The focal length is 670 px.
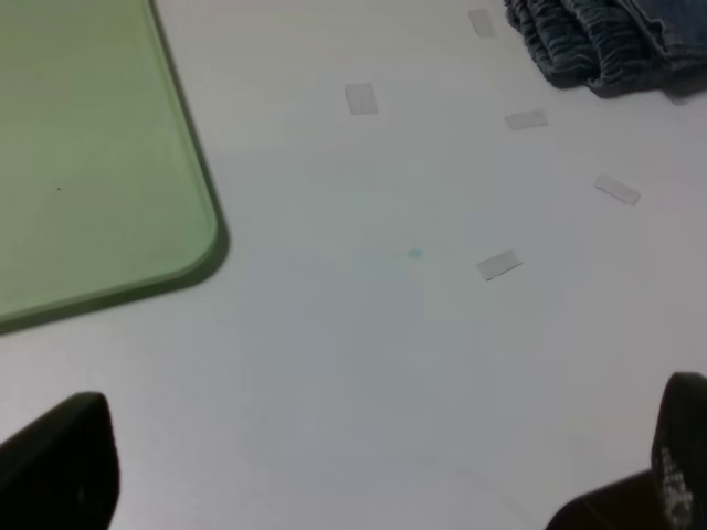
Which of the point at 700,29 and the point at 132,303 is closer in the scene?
the point at 132,303

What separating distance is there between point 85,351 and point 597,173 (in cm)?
34.3

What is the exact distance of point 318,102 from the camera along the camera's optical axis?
47.6 centimetres

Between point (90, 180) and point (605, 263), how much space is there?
32.6cm

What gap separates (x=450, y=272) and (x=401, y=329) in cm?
5.1

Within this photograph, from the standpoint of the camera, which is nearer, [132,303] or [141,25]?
[132,303]

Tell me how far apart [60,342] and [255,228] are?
0.13m

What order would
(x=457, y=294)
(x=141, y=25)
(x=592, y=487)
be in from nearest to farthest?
(x=592, y=487) < (x=457, y=294) < (x=141, y=25)

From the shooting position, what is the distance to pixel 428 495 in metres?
0.34

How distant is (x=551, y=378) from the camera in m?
0.38

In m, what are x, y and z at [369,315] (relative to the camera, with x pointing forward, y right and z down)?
(0.391, 0.010, 0.031)

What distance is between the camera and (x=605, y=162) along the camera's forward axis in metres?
0.47

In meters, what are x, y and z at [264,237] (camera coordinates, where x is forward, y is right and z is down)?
(0.413, -0.054, -0.015)

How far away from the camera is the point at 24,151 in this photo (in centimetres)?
42.7

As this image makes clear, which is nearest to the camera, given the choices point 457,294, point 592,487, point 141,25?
point 592,487

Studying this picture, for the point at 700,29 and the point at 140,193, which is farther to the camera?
the point at 700,29

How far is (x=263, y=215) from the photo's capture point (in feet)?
1.38

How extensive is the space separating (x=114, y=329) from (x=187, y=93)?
0.18 metres

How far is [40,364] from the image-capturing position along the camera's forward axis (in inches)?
14.16

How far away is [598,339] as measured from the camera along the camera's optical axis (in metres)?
0.40

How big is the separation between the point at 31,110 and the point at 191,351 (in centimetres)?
20.6

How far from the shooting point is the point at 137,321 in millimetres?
377

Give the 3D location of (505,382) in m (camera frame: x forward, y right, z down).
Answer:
(0.377, 0.085, 0.068)
